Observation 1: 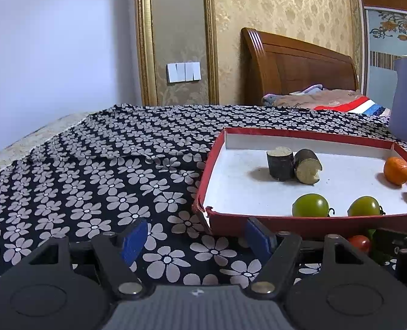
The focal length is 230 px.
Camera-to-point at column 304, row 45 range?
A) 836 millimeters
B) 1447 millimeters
B
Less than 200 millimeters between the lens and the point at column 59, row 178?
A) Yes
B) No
B
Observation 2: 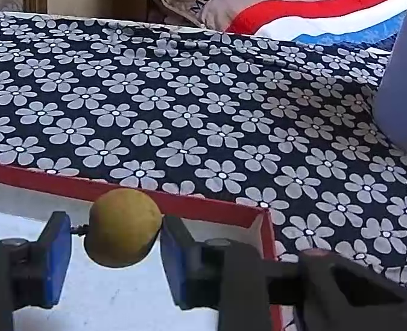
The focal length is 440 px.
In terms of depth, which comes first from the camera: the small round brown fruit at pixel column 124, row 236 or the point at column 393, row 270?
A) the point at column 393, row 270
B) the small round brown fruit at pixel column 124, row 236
B
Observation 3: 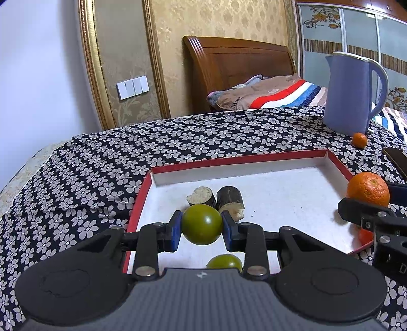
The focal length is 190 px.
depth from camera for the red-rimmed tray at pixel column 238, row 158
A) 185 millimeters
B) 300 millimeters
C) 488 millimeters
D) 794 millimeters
B
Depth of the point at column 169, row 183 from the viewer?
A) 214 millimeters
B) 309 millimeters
B
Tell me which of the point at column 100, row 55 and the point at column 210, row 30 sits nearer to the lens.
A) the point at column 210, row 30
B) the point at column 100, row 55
B
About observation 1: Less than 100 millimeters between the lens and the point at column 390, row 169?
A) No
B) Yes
A
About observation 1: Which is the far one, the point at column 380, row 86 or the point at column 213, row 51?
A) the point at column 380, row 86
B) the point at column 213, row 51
A
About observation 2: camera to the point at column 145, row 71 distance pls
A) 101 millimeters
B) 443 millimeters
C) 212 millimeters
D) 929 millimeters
B
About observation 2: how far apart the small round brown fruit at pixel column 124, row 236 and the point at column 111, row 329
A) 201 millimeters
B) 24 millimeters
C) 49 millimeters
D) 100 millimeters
D
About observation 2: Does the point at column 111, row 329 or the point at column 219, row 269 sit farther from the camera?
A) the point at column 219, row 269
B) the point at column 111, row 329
B
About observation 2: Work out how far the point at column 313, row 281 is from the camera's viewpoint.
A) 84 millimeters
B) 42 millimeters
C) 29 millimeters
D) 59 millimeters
A
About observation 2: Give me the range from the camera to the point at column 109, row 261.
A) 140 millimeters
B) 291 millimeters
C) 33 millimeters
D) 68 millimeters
A
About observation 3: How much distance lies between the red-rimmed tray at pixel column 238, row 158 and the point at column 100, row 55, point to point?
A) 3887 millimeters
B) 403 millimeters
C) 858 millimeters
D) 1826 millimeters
C
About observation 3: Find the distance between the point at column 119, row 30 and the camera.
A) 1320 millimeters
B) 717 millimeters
B
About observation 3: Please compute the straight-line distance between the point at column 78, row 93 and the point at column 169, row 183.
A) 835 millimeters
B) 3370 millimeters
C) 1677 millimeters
A
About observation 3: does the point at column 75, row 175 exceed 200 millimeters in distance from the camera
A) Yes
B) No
A
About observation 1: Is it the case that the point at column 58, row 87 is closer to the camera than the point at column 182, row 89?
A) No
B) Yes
B
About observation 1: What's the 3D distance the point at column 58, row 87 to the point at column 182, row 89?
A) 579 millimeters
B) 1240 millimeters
A
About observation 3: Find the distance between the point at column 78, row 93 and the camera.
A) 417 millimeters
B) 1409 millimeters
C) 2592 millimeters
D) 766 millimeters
D
